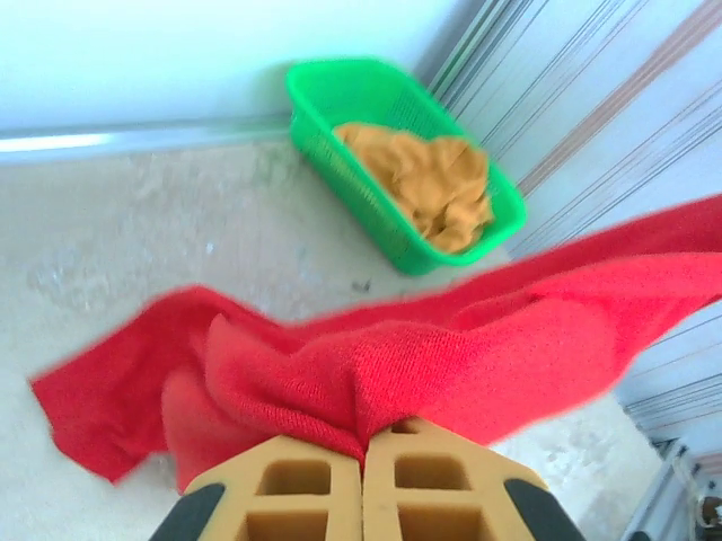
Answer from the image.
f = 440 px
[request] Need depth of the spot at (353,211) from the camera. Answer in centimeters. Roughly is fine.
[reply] Approx. 63 cm.
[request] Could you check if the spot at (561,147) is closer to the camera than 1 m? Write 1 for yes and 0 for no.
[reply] 1
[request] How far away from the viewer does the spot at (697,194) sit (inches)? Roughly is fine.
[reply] Approx. 24 in.
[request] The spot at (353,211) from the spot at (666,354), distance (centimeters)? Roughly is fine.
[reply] Approx. 54 cm.
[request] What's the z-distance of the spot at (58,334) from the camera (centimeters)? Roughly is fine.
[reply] Approx. 40 cm.
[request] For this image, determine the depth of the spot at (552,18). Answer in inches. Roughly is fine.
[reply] Approx. 27 in.
